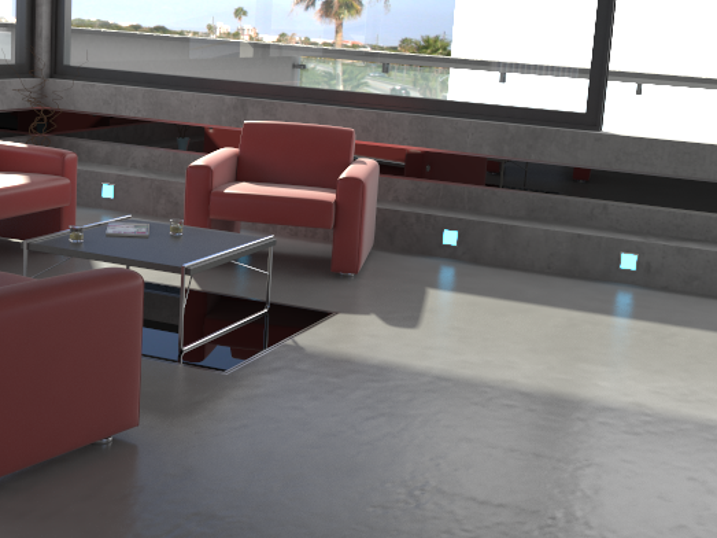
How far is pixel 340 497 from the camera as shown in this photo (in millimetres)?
4338

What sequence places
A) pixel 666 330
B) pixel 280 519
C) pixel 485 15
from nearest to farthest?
1. pixel 280 519
2. pixel 666 330
3. pixel 485 15

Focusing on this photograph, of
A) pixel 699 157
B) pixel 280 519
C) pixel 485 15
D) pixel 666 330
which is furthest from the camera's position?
pixel 485 15

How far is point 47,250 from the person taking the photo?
617 centimetres

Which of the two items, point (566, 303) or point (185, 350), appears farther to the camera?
point (566, 303)

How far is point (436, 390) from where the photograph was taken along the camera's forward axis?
5660 mm

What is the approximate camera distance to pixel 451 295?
760 centimetres

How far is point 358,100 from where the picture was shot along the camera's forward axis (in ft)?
30.8

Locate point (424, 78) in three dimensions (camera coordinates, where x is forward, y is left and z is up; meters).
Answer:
(9.21, -0.50, 1.44)

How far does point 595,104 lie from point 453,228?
135 cm

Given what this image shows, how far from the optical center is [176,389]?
5397mm

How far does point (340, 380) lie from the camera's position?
18.7 ft

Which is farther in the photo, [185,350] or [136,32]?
[136,32]

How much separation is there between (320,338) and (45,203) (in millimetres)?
2309

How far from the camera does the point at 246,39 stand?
969 centimetres

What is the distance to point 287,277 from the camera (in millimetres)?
7763

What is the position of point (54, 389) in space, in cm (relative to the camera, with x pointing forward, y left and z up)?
(430, 108, -43)

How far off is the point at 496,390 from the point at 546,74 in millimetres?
3791

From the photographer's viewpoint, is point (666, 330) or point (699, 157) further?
point (699, 157)

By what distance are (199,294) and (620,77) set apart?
17.1 feet

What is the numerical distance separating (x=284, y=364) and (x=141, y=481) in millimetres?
1625

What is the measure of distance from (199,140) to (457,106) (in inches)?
84.4

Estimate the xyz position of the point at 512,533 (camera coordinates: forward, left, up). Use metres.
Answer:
(4.15, -0.52, -0.89)
